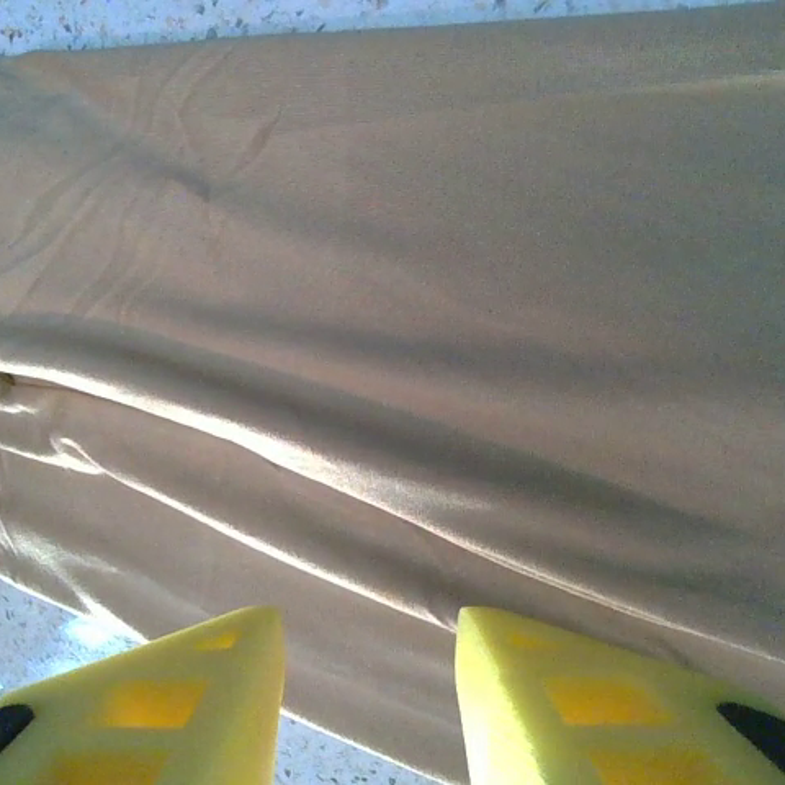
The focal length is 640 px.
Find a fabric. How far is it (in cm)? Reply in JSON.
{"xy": [373, 334], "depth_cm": 16.6}
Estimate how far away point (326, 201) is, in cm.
16.2
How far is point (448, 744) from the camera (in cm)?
19.5
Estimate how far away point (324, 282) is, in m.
0.17
